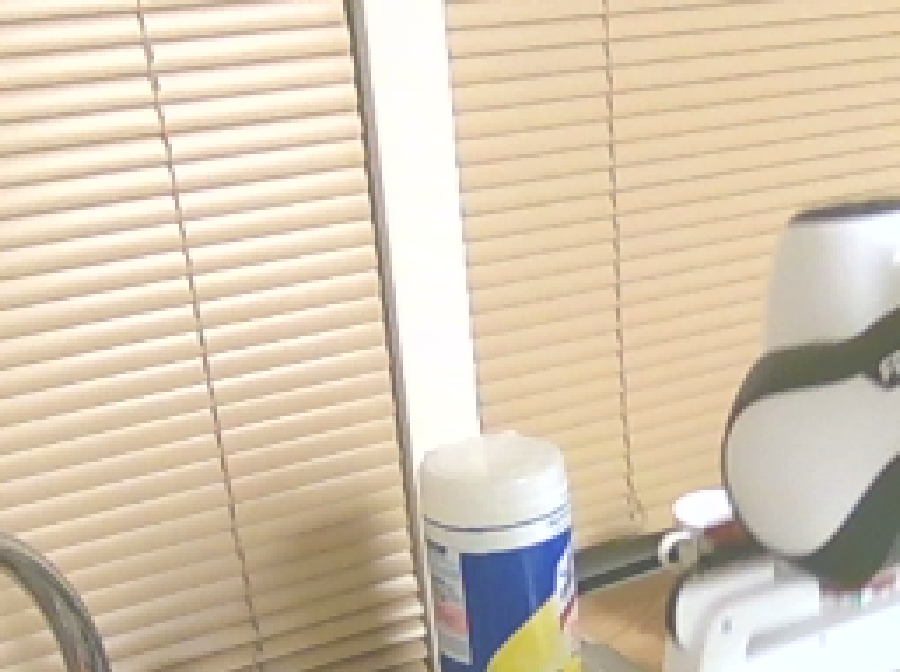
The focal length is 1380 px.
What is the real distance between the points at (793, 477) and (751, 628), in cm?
16.4
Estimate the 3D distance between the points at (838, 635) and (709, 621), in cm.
8.3
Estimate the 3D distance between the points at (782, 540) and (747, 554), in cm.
13.0
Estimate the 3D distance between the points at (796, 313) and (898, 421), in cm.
15.1
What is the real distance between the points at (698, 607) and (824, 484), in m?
0.166
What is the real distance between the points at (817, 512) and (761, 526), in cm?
3.3
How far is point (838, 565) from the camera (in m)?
0.546
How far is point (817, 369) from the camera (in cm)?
53.0
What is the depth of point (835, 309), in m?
0.627
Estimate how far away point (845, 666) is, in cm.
72.7
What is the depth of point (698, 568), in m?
0.677
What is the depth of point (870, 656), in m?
0.733
